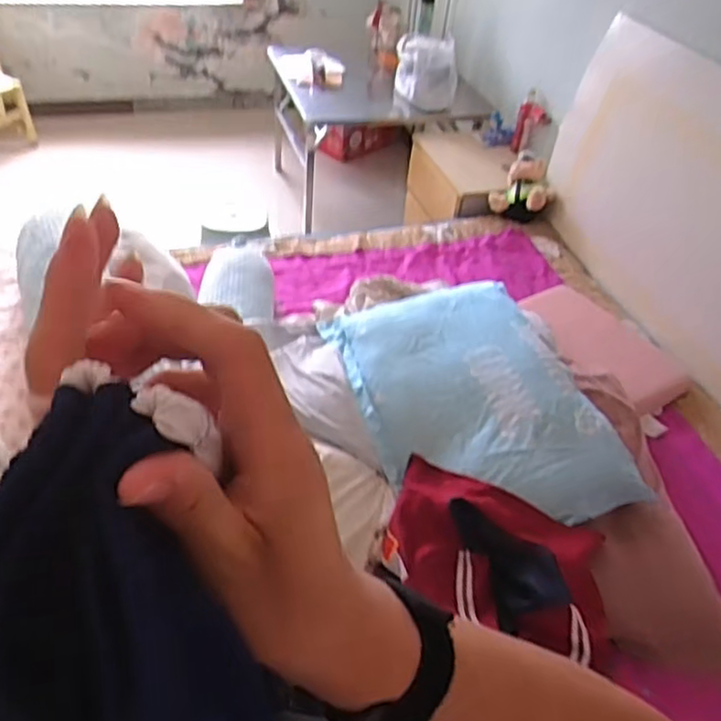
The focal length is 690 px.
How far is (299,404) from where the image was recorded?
4.935ft

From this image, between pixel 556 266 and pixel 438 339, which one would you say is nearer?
pixel 438 339

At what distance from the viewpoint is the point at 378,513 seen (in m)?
1.410

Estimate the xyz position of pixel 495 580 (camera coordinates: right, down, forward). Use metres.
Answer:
(0.254, 0.414, 1.306)

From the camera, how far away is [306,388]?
5.050ft

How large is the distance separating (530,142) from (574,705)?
244.6 cm

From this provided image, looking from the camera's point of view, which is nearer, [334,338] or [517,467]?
[517,467]

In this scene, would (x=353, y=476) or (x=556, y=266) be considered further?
(x=556, y=266)

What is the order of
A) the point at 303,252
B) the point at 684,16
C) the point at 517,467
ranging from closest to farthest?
1. the point at 517,467
2. the point at 684,16
3. the point at 303,252

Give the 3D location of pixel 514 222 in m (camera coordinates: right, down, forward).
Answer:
(0.528, -0.471, 2.375)

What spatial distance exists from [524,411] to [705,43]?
1049mm

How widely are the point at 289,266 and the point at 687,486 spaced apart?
128.7 centimetres

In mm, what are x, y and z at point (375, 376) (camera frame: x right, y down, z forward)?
(34, 36, 1568)

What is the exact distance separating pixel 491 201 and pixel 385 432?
1.225m

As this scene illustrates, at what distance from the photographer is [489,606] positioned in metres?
1.297

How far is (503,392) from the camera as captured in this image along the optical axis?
4.860ft

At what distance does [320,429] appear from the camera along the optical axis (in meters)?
1.524

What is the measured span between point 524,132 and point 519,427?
1.503 meters

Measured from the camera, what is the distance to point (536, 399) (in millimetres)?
1470

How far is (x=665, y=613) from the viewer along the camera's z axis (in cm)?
140.9

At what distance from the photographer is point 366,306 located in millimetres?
1868

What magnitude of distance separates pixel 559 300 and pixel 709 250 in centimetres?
48.2

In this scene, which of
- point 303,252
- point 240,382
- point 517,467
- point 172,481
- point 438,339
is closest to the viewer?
point 172,481
